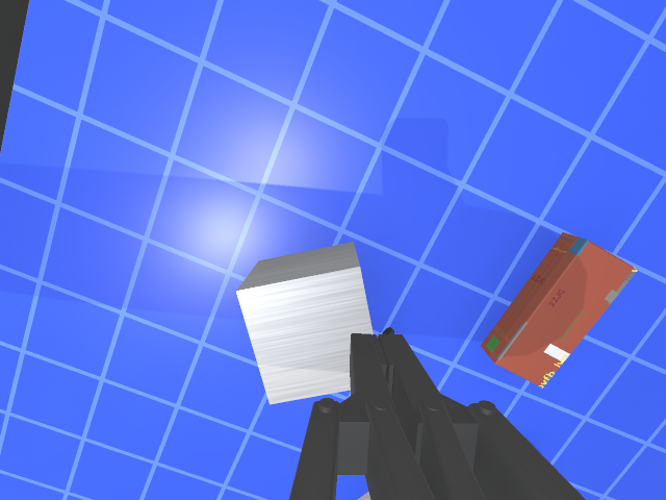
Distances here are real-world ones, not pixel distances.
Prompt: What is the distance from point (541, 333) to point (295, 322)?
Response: around 154mm

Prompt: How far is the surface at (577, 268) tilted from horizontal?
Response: around 1 degree

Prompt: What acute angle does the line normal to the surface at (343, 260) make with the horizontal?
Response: around 0 degrees

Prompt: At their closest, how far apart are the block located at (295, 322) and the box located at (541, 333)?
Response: around 77mm

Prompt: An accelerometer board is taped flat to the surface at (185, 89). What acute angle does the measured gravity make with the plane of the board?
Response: around 90 degrees

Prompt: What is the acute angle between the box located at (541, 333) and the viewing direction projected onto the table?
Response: around 29 degrees

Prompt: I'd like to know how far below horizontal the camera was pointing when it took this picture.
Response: around 76 degrees

